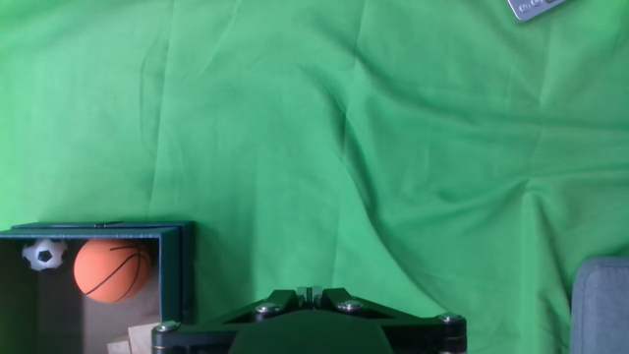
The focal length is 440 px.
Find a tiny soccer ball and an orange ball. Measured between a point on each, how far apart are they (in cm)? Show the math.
Tiny soccer ball: at (43, 255), depth ≈ 37.8 cm
Orange ball: at (112, 269), depth ≈ 35.4 cm
Difference in the image plane ≈ 7.0 cm
Depth difference = 37.8 - 35.4 = 2.4 cm
Total distance = sqrt(difference in the image plane^2 + depth difference^2) = sqrt(7.0^2 + 2.4^2) = 7.4 cm
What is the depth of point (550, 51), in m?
0.43
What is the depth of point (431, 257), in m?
0.42
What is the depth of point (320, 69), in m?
0.43
